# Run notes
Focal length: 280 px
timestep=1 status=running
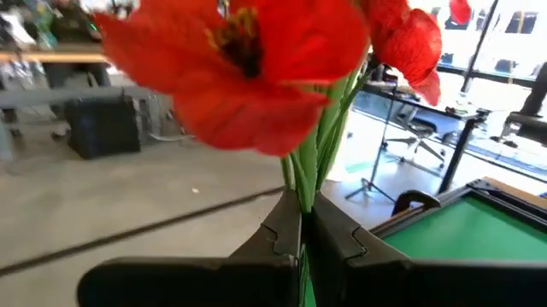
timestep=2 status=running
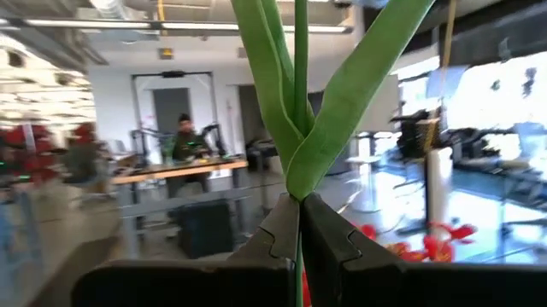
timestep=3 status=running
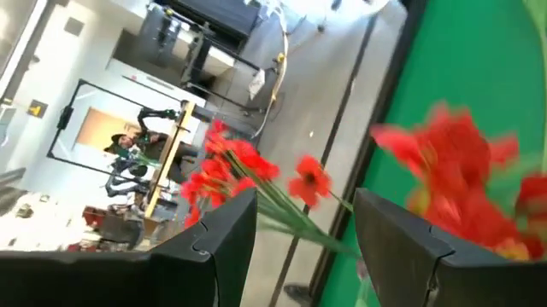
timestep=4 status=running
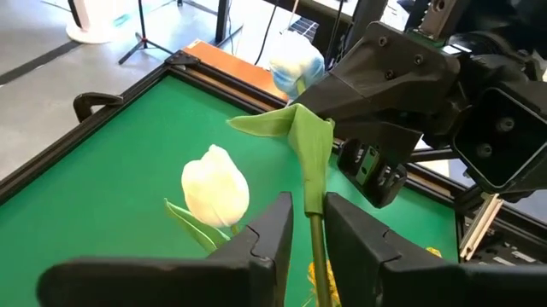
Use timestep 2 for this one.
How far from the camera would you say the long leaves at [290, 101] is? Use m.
0.11 m
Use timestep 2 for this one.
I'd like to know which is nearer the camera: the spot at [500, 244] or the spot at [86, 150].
the spot at [500, 244]
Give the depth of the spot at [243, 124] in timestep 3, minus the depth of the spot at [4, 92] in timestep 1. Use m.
1.51 m
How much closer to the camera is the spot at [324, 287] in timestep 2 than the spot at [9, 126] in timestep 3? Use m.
3.30 m
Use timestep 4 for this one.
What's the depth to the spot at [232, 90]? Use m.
0.67 m
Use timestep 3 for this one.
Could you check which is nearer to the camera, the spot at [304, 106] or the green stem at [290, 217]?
the green stem at [290, 217]
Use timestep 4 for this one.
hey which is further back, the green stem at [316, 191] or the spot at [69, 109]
the spot at [69, 109]
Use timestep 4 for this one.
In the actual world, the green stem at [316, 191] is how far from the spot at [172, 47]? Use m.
2.57 m
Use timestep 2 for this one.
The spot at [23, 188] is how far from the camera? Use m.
2.52 m
